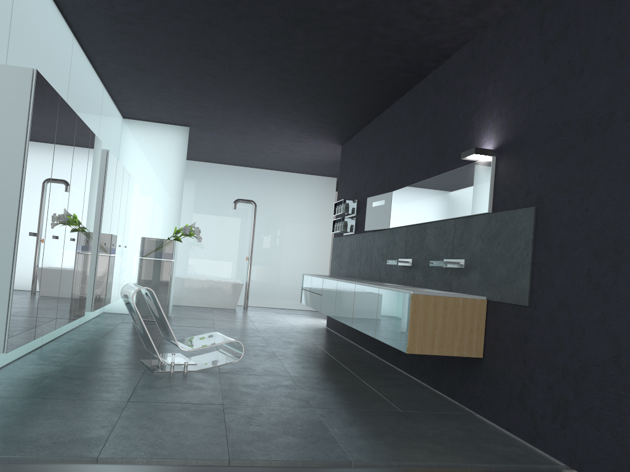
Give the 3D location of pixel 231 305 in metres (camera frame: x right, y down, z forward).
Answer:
(-2.08, 1.44, 13.52)

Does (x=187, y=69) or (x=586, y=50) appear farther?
(x=187, y=69)

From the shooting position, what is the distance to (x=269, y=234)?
1493 cm

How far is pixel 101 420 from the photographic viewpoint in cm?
390

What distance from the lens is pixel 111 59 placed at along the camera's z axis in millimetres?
7381

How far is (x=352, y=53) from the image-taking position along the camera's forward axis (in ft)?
21.2

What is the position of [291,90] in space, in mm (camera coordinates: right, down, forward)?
(-339, -2324, 8022)

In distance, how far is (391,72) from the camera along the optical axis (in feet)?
22.9

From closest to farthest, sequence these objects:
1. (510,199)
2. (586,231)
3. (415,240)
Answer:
1. (586,231)
2. (510,199)
3. (415,240)

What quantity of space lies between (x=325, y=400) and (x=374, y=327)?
1068 mm

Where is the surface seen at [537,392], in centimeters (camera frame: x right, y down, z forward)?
(169, 110, 416)

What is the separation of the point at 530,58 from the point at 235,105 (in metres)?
5.47

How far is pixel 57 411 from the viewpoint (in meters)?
4.01

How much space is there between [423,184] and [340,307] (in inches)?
77.2

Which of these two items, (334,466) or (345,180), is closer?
(334,466)

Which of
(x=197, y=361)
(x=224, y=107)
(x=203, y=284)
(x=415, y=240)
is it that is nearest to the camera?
(x=197, y=361)

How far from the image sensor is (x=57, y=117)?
16.1 feet

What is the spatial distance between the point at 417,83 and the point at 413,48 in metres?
1.14

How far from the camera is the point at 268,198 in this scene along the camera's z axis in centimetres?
1495

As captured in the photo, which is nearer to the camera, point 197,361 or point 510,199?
point 510,199

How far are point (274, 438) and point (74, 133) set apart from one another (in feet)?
12.2

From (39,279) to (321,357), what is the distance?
381cm

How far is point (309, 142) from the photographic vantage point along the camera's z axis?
11.4m
